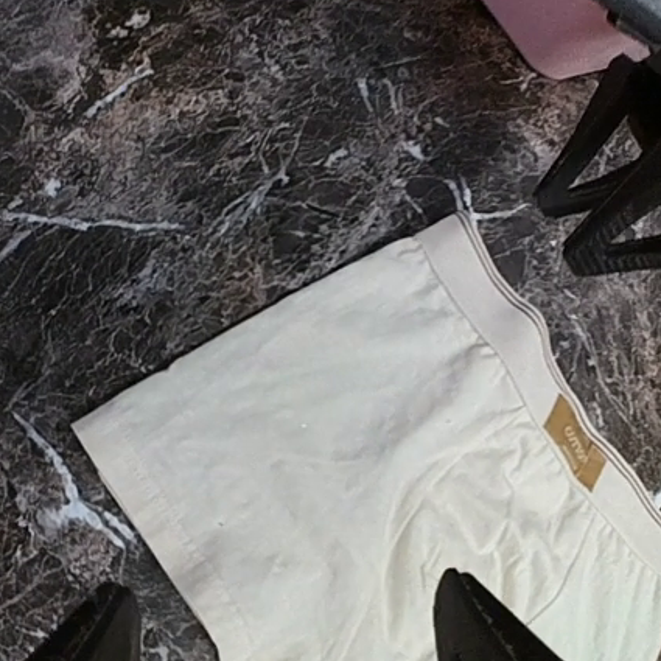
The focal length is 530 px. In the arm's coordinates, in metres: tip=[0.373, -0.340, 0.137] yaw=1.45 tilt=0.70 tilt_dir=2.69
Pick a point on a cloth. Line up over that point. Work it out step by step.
Cloth: at (380, 434)
Spot straight below the gripper: (211, 527)
Gap right in the picture ≈ 0.075 m
Gap up in the picture ≈ 0.036 m
Picture right, in the arm's axes = (cos(yaw), sin(yaw)) = (cos(1.45), sin(1.45)) = (0.121, 0.993)
Picture up, in the arm's axes = (-sin(yaw), cos(yaw)) = (-0.993, 0.121)
Move = gap right × picture right + gap up × picture up = 0.075 × (0.121, 0.993) + 0.036 × (-0.993, 0.121) = (-0.027, 0.079) m
Target = tip + move = (0.373, -0.340) + (-0.027, 0.079) = (0.346, -0.261) m
Length of the move = √((-0.027)² + 0.079²) = 0.083 m
Lined up already (within 0.02 m)? 0.083 ≥ 0.02, so no
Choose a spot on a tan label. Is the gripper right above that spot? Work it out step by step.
Tan label: at (585, 458)
Spot straight below the gripper: (211, 527)
Gap right in the picture ≈ 0.200 m
Gap up in the picture ≈ 0.016 m
Picture right, in the arm's axes = (cos(yaw), sin(yaw)) = (cos(1.45), sin(1.45)) = (0.121, 0.993)
Picture up, in the arm's axes = (-sin(yaw), cos(yaw)) = (-0.993, 0.121)
Move = gap right × picture right + gap up × picture up = 0.200 × (0.121, 0.993) + 0.016 × (-0.993, 0.121) = (0.008, 0.201) m
Target = tip + move = (0.373, -0.340) + (0.008, 0.201) = (0.381, -0.139) m
Length of the move = √(0.008² + 0.201²) = 0.201 m
Lined up (within 0.02 m)? 0.201 ≥ 0.02, so no
